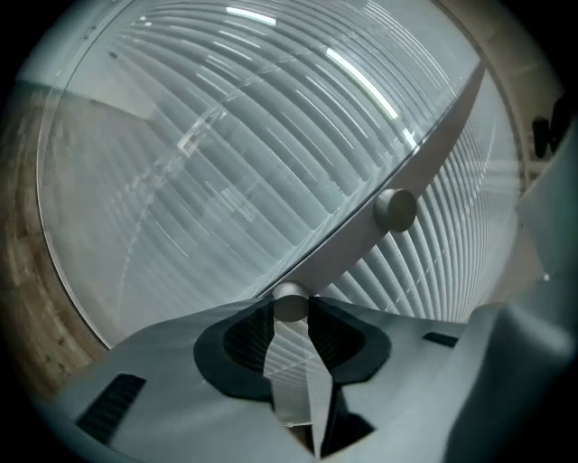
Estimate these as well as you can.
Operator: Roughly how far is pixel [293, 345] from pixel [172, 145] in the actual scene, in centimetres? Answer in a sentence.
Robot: As the crow flies, pixel [293, 345] to pixel [172, 145] is 29.6 centimetres.
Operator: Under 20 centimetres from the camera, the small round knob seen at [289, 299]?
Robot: Yep
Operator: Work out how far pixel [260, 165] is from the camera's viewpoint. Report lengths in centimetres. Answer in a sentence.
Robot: Pixel [260, 165] sits 11.0 centimetres from the camera.
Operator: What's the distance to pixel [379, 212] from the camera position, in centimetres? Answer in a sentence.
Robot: The estimated depth of pixel [379, 212] from the camera is 8.3 centimetres.
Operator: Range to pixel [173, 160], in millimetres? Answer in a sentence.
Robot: From the lens, pixel [173, 160] is about 100 millimetres away.
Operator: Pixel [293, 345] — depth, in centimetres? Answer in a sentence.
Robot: Measured from the camera, pixel [293, 345] is 17.2 centimetres away.
